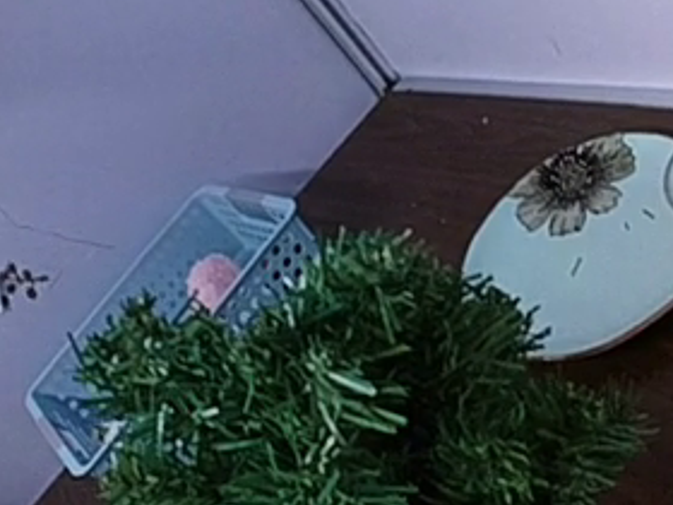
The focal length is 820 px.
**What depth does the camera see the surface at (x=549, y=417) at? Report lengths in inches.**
The distance between the lens and the surface at (x=549, y=417) is 9.8in.

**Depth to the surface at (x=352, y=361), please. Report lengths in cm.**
The surface at (x=352, y=361) is at a depth of 20.7cm.

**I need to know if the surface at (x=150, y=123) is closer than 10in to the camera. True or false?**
false

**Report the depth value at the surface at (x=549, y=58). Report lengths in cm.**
The z-distance from the camera to the surface at (x=549, y=58) is 72.4cm.

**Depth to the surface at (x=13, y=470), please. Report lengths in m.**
The camera sees the surface at (x=13, y=470) at a depth of 0.850m.

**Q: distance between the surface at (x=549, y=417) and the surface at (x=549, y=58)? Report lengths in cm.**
A string stretched from the surface at (x=549, y=417) to the surface at (x=549, y=58) would measure 54.5cm.

